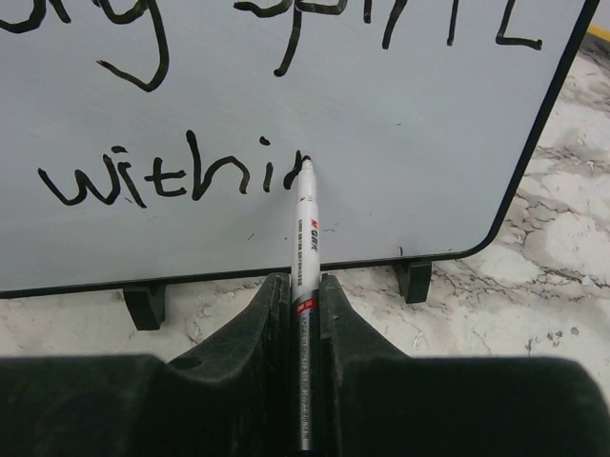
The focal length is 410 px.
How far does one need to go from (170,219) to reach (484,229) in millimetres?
174

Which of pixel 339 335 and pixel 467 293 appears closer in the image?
pixel 339 335

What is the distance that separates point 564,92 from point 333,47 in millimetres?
254

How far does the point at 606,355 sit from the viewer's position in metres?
0.268

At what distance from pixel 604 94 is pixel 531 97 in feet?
0.668

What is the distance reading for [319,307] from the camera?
107 millimetres

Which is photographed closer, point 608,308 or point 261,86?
point 261,86

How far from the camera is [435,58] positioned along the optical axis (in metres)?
0.165

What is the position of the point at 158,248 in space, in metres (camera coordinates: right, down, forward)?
(-0.076, 0.010, 0.218)

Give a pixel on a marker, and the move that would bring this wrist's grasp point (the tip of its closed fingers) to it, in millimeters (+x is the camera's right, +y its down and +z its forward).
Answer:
(305, 228), offset (-1, -20, 5)

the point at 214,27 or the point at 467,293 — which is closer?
the point at 214,27

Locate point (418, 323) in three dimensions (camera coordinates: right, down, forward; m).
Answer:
(0.074, 0.061, 0.265)

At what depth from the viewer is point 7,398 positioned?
35 mm

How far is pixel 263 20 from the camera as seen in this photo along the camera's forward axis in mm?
150

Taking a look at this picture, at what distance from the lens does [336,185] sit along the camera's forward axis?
0.667ft

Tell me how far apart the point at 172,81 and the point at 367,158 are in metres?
0.090

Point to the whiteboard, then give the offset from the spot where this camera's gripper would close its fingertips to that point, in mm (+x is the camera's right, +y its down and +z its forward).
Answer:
(201,86), offset (-41, -76, 15)

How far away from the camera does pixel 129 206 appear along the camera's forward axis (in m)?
0.199

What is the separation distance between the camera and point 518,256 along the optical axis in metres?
0.281
